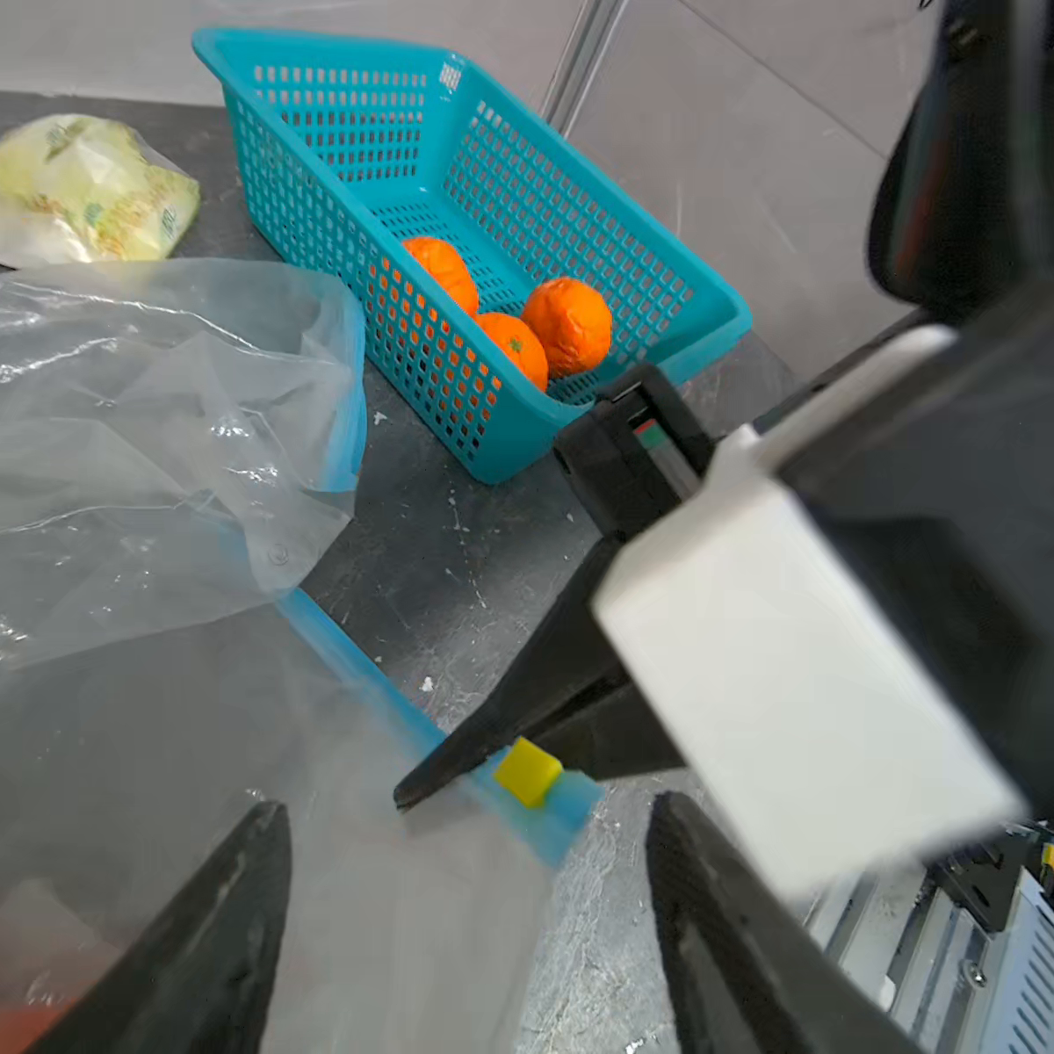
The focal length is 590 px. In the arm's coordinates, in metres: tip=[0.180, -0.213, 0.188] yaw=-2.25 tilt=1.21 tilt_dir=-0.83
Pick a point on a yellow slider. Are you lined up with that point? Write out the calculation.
Yellow slider: pixel (526, 770)
Going straight down, the gripper lands at: (470, 839)
Error right in the image ≈ 0.015 m
Error up in the image ≈ 0.015 m
Image right, in the arm's axes = (cos(yaw), sin(yaw)) = (cos(-2.25), sin(-2.25)) = (-0.628, -0.778)
Image up, in the arm's axes = (-sin(yaw), cos(yaw)) = (0.778, -0.628)
Move = error right · image right + error up · image up = 0.015 · (-0.628, -0.778) + 0.015 · (0.778, -0.628) = (0.002, -0.021) m
New position = tip + move = (0.180, -0.213) + (0.002, -0.021) = (0.182, -0.234) m
Distance to move = √(0.002² + (-0.021)²) = 0.021 m
Lined up (within 0.02 m)? 0.021 ≥ 0.02, so no
